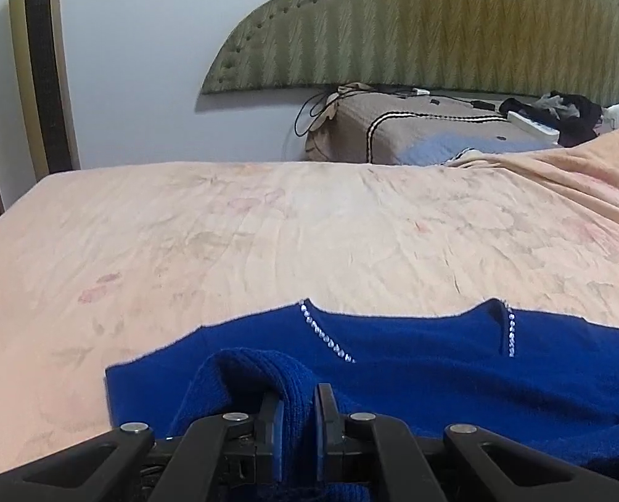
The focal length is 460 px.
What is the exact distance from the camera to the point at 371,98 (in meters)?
1.251

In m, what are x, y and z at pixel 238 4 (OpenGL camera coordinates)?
(-0.205, 0.742, -1.230)

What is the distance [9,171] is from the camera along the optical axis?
1.270m

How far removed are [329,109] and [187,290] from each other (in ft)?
3.348

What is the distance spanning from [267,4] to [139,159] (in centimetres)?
62.6

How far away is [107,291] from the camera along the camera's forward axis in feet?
1.359

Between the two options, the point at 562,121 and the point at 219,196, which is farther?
the point at 562,121

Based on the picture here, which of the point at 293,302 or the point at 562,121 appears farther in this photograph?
the point at 562,121

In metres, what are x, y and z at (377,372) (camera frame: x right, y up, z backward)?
(0.048, -0.085, -0.315)

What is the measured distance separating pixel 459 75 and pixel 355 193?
1.098 metres

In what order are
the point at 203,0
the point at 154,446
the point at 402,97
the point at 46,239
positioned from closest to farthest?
1. the point at 154,446
2. the point at 46,239
3. the point at 203,0
4. the point at 402,97

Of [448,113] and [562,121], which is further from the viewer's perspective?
[448,113]

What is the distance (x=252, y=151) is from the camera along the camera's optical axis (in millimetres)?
1474

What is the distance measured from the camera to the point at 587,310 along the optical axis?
1.340ft

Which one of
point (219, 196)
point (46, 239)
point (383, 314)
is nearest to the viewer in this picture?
point (383, 314)

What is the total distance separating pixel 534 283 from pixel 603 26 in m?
1.734

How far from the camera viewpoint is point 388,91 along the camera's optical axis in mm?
1367

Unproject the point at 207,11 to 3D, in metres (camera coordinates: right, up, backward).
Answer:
(-0.296, 0.715, -1.217)

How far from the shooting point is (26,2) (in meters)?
0.845

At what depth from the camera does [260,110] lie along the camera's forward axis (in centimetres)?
140.9

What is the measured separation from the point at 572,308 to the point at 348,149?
905 mm

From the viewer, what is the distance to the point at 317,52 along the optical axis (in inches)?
52.25

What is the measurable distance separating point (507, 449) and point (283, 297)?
34.4cm
